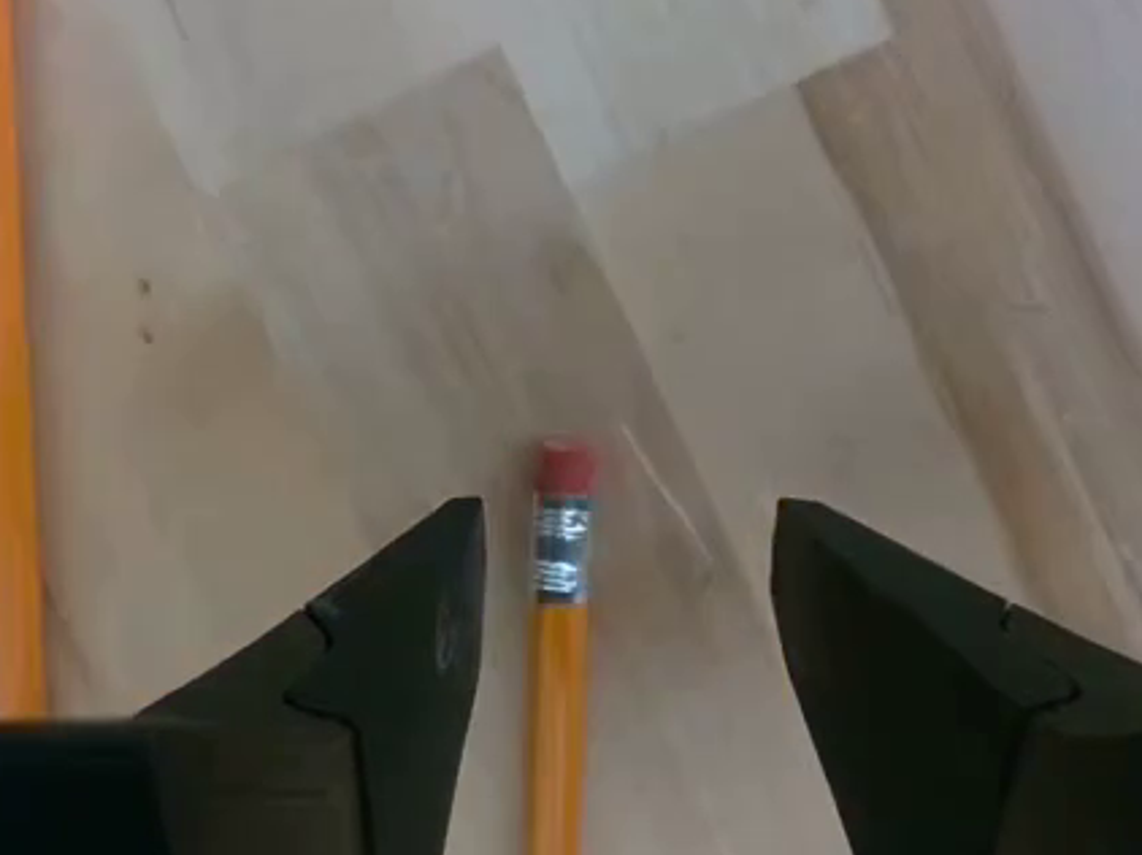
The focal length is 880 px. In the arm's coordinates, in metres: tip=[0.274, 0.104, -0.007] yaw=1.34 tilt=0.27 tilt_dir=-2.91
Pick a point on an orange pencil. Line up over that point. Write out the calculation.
Orange pencil: pixel (561, 669)
Spot straight below the gripper: (647, 528)
Offset right in the picture ≈ -0.011 m
Offset up in the picture ≈ -0.019 m
Picture right, in the arm's axes = (cos(yaw), sin(yaw)) = (cos(1.34), sin(1.34)) = (0.229, 0.973)
Picture up, in the arm's axes = (-sin(yaw), cos(yaw)) = (-0.973, 0.229)
Move = offset right × picture right + offset up × picture up = -0.011 × (0.229, 0.973) + (-0.019) × (-0.973, 0.229) = (0.016, -0.015) m
Target = tip + move = (0.274, 0.104) + (0.016, -0.015) = (0.290, 0.089) m
Distance to move = √(0.016² + (-0.015)²) = 0.022 m
Already lined up (within 0.02 m)? 0.022 ≥ 0.02, so no
